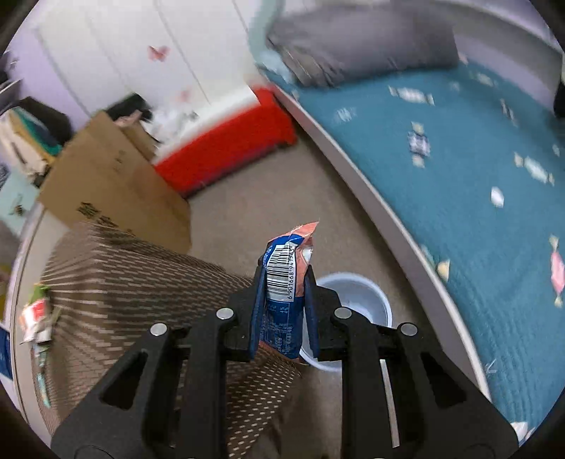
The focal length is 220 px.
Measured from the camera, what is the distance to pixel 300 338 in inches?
4.54

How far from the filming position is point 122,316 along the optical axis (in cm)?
14.0

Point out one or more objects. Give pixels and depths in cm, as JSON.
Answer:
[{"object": "blue snack wrapper", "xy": [284, 275], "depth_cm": 10.6}, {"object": "white bin", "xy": [357, 293], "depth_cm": 57.5}, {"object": "bed", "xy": [459, 184], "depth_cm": 36.0}]

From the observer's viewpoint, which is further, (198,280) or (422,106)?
(422,106)

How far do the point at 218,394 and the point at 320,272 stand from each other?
0.802 metres

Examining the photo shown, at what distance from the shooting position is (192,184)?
120.6cm

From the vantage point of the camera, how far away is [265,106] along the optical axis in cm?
100.8

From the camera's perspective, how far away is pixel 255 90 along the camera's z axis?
1131 millimetres

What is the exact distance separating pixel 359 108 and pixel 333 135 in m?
0.147

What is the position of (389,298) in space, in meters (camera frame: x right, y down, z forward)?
(0.372, 0.285, 0.665)

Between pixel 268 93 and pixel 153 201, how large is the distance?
0.859m

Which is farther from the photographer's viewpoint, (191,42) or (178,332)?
(191,42)

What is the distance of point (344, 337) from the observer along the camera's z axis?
6.9cm

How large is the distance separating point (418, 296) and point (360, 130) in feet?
1.514

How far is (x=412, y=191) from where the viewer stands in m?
0.397

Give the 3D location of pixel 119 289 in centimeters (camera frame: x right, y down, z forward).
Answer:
(-15.9, 6.9, 15.8)

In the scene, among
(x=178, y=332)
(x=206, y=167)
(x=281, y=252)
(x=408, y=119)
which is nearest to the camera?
(x=178, y=332)

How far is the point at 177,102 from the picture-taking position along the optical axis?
3.669 feet
